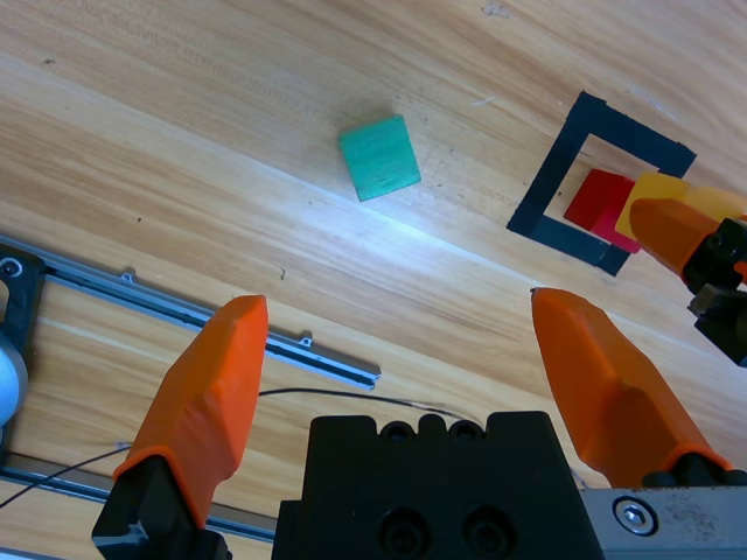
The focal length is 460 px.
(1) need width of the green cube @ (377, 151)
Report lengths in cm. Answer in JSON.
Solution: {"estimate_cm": 3.8}
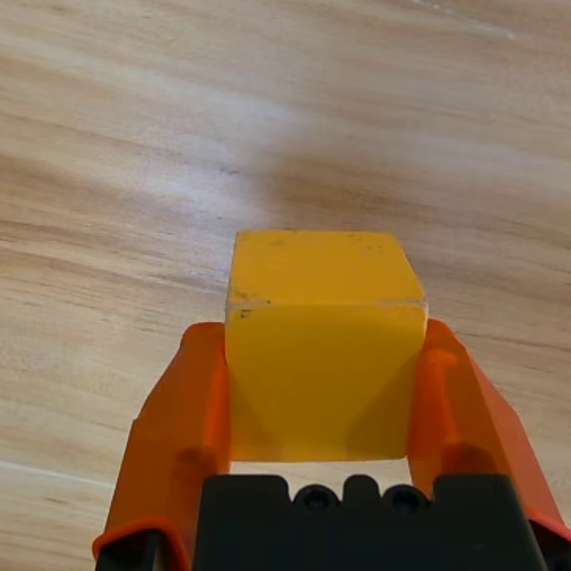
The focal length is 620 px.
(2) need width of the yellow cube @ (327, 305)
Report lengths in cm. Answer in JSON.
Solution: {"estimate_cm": 3.9}
